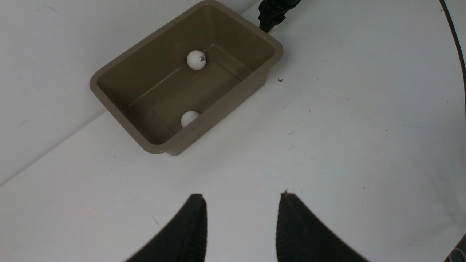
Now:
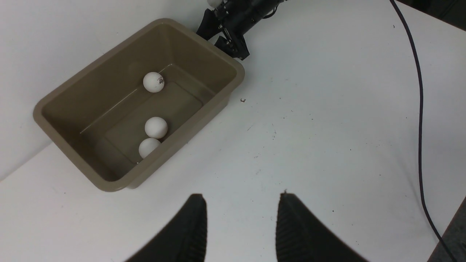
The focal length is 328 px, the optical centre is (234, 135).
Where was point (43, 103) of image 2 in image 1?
[99, 75]
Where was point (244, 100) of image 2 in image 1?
[281, 80]
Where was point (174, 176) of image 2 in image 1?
[211, 147]
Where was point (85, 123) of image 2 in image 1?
[134, 96]
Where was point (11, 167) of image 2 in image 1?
[70, 132]
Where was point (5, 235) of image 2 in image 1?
[63, 190]
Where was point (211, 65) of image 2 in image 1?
[251, 45]
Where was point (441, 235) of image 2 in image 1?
out of view
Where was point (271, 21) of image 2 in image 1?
[312, 4]
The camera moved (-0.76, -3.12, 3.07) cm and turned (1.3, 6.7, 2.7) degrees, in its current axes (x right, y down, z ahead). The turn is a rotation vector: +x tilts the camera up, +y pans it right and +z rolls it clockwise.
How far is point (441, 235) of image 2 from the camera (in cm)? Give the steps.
Same point in image 1: out of view, so can't triangulate
Estimated depth ≈ 50.0 cm
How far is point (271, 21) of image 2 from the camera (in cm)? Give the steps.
Same point in image 1: (312, 4)
Lens distortion: small
Without the rotation = (312, 4) rotated by (-1.3, -6.7, -2.7) degrees = (266, 12)
Disparity in y = 12 − 21 = -9 px, too small to triangulate
Estimated depth ≈ 76.1 cm
